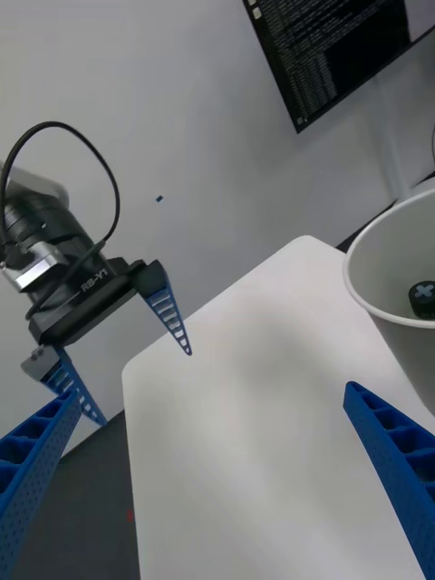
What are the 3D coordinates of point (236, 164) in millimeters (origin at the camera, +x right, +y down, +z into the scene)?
(108, -603, 1672)

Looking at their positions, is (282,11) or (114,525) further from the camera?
(114,525)

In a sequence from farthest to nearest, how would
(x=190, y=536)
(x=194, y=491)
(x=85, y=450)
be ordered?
(x=85, y=450) > (x=194, y=491) > (x=190, y=536)

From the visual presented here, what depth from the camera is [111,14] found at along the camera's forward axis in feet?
4.273

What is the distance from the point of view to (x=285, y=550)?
0.428 metres

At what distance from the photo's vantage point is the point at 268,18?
1151 mm

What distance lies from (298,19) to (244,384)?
48.27 inches

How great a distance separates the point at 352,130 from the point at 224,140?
2.246 feet

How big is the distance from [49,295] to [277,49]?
1.256 m

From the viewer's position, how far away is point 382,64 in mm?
1366

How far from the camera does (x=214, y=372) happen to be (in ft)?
2.416

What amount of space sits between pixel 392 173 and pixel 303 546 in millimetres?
1976

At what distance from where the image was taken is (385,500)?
41.2 cm

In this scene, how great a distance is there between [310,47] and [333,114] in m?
0.545

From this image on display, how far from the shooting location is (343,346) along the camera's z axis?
608mm

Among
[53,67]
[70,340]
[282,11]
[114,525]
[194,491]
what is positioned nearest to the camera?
[70,340]

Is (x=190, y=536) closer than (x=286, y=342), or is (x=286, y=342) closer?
(x=190, y=536)

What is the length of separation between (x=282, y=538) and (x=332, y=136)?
1.788 metres

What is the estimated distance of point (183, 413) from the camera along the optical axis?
2.263 ft

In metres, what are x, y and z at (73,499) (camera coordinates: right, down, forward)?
(-0.694, 1.025, 1.743)

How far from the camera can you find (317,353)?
2.056 ft

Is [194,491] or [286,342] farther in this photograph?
[286,342]

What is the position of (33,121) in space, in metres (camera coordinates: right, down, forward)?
(-0.700, -0.662, 1.362)
